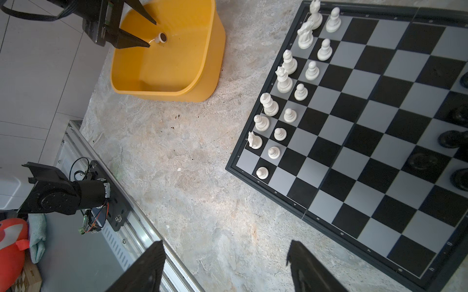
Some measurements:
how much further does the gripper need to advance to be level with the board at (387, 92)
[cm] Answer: Approximately 12.8 centimeters.
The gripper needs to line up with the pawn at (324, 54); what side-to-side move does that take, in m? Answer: Right: 0.126 meters.
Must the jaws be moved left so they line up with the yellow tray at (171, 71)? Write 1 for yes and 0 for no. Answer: 1
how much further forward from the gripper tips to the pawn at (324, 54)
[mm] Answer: Approximately 174 millimeters.
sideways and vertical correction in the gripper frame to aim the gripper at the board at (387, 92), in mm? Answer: Right: 181 millimeters, up: 66 millimeters.
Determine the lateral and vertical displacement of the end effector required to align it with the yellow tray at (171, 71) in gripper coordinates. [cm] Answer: Left: 11.3 centimeters, up: 8.3 centimeters.
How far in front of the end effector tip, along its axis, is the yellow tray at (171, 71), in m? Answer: Approximately 0.338 meters.
